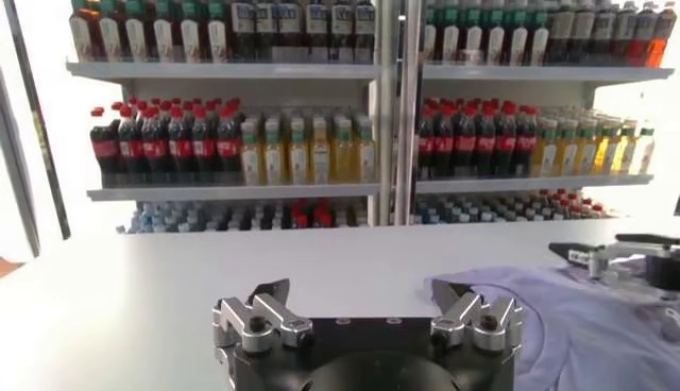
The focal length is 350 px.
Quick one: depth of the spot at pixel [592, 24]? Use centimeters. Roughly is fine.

Approximately 111 centimeters.

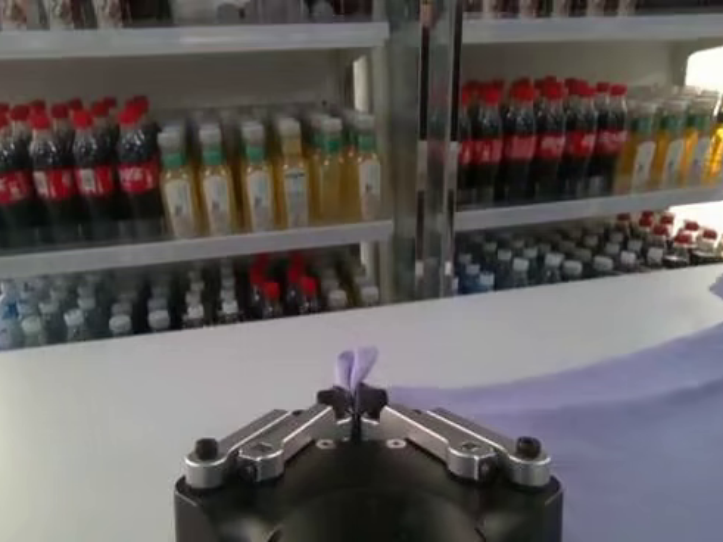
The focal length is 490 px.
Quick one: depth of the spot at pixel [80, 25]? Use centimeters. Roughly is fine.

Approximately 77 centimeters.

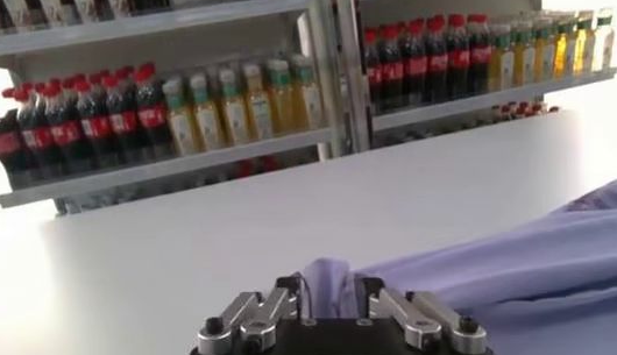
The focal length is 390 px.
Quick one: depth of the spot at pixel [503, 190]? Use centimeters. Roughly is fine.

Approximately 40 centimeters.

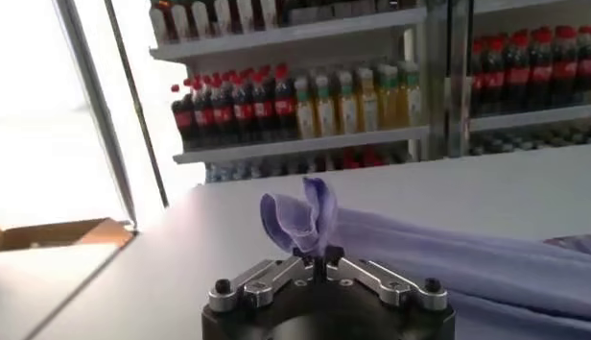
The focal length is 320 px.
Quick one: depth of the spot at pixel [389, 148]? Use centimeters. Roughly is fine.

Approximately 131 centimeters.

